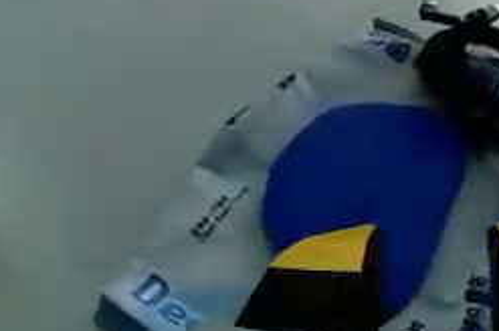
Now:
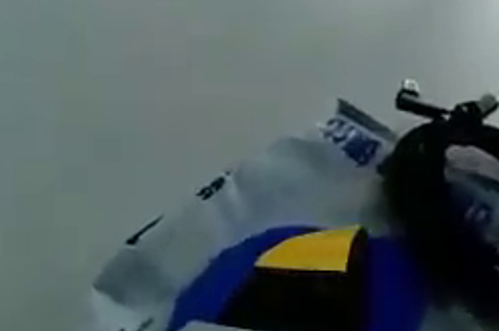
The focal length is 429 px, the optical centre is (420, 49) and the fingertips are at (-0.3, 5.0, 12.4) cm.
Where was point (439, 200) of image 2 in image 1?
[466, 77]
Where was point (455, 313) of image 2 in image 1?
[493, 160]
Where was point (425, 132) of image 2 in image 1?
[445, 35]
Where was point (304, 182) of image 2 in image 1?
[356, 76]
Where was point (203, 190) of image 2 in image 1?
[279, 84]
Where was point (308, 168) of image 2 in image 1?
[358, 66]
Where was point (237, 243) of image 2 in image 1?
[312, 121]
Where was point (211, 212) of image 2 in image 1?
[288, 100]
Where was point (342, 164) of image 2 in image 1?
[384, 62]
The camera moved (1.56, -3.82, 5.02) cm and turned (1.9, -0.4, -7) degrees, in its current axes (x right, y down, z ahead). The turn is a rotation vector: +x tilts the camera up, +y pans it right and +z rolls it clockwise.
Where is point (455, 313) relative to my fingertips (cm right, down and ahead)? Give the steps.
Match in image 1: (493, 160)
Lens distortion: too large to triangulate
Estimated depth ≈ 14.3 cm
Right of the camera ≈ 1.3 cm
Down from the camera ≈ 10.3 cm
From the fingertips = (right, down, depth) - fingertips = (1.3, 10.3, 14.3) - (-0.3, 5.0, 12.4) = (1.6, 5.3, 1.9) cm
Is that point where the fingertips would close? no
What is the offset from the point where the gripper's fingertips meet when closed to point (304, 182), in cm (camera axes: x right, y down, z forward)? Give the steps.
Match in image 1: (356, 76)
Lens distortion: too large to triangulate
Estimated depth ≈ 16.6 cm
Right of the camera ≈ -4.8 cm
Down from the camera ≈ 5.5 cm
From the fingertips = (right, down, depth) - fingertips = (-4.8, 5.5, 16.6) - (-0.3, 5.0, 12.4) = (-4.5, 0.5, 4.2) cm
Is that point where the fingertips would close? no
